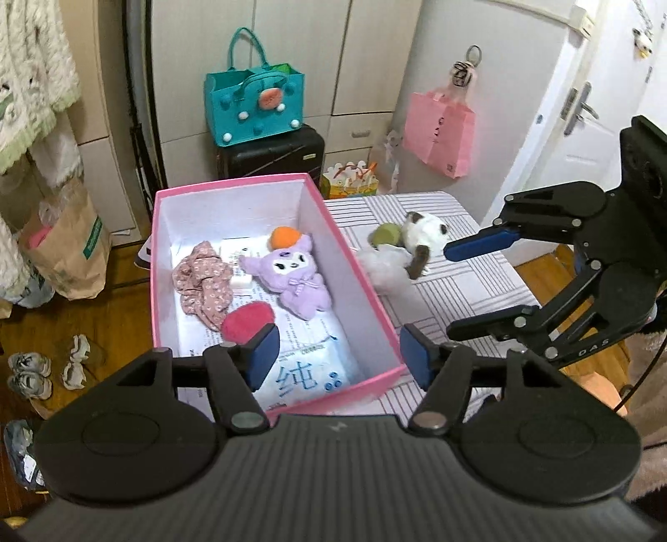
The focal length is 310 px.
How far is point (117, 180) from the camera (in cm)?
94.8
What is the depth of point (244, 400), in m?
0.067
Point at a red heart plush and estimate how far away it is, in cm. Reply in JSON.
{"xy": [245, 321], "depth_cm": 31.7}
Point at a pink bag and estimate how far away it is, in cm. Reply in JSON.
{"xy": [439, 129], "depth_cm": 103.5}
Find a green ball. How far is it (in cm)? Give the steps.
Location: (386, 236)
Edge pixels: (371, 235), (400, 235)
Span in the image = 400 - 371 = 29 px
Actual span ≈ 4.4 cm
Depth = focal length × actual span / span in the image = 310 × 4.4 / 29 = 47.0 cm
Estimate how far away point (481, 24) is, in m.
0.768
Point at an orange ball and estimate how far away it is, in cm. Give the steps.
Location: (283, 237)
Edge pixels: (269, 239), (302, 234)
Span in the image = √((302 - 269)² + (239 - 234)²) = 33 px
Actual span ≈ 4.5 cm
Depth = focal length × actual span / span in the image = 310 × 4.5 / 33 = 42.3 cm
